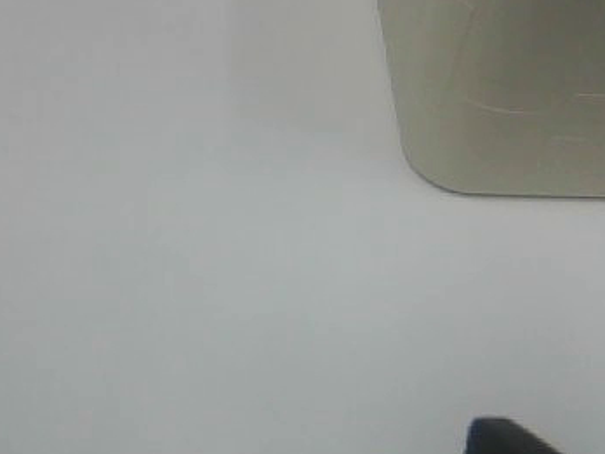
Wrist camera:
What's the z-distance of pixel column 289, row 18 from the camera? roughly 19.9 inches
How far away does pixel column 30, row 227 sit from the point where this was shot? roughly 15.7 inches
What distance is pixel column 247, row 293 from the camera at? roughly 15.5 inches
